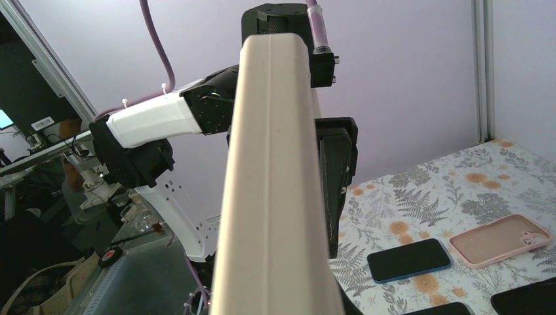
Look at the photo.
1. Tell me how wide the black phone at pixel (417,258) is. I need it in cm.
6.7 centimeters
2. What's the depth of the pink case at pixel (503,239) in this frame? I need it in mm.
527 millimeters
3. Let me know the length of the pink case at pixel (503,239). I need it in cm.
15.5 centimeters
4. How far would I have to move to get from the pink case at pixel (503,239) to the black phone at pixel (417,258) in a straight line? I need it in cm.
15.8 centimeters
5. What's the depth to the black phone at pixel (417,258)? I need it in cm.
55.4 centimeters
